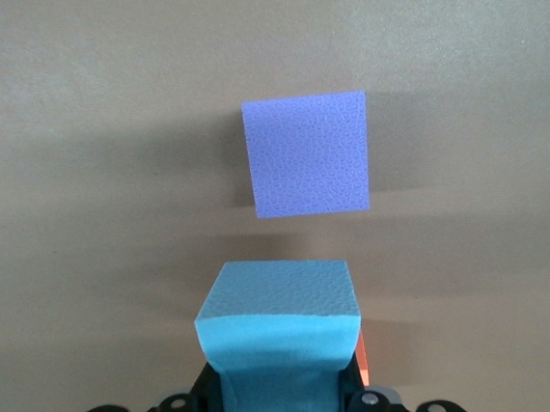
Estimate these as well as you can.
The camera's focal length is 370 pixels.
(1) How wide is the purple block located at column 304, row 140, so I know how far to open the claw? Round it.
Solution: about 6 centimeters
